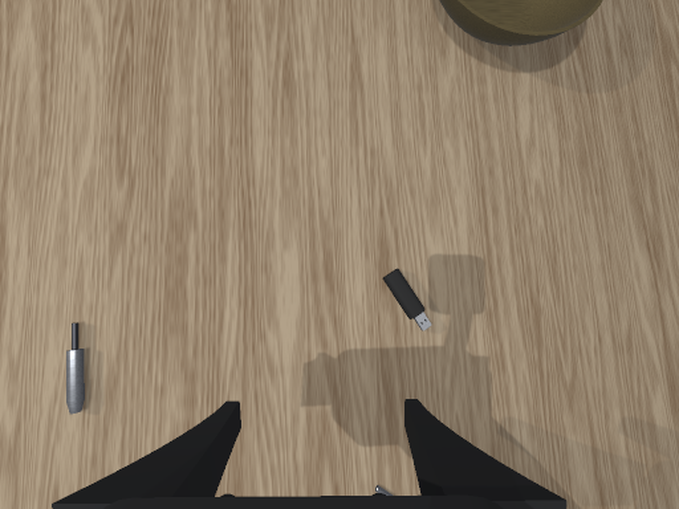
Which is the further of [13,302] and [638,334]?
[638,334]

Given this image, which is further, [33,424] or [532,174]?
[532,174]

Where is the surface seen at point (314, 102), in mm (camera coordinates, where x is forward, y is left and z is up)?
(265, 20, 124)

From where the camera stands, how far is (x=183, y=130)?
0.25 m

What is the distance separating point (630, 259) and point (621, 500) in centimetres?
18.9

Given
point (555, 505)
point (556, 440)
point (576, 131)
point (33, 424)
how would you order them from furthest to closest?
1. point (576, 131)
2. point (556, 440)
3. point (33, 424)
4. point (555, 505)

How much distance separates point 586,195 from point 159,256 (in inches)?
13.78

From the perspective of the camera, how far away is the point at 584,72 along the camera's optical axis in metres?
0.30

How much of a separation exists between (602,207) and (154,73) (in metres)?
0.39

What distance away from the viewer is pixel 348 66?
0.27m

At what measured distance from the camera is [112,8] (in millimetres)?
258

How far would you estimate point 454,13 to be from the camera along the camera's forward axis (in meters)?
0.25

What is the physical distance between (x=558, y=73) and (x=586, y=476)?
1.100 ft

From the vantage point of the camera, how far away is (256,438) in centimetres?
22.8

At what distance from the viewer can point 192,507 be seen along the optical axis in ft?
0.22

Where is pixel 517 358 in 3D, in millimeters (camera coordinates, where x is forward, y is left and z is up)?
(255, -140, -81)

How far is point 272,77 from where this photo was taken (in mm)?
264

